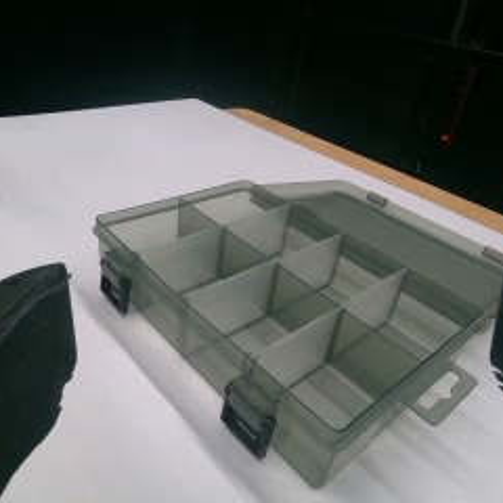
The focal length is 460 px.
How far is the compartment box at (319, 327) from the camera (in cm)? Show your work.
Real size ≈ 22.1 cm
Endpoints: (96, 220), (465, 397)
Size in the image = √((465 − 96)² + (397 − 220)²) = 409 px
Depth = focal length × real size / size in the image = 460 × 22.1 / 409 = 24.9 cm
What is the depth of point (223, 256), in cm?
30.2
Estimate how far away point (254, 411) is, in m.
0.190
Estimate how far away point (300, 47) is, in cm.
158.8
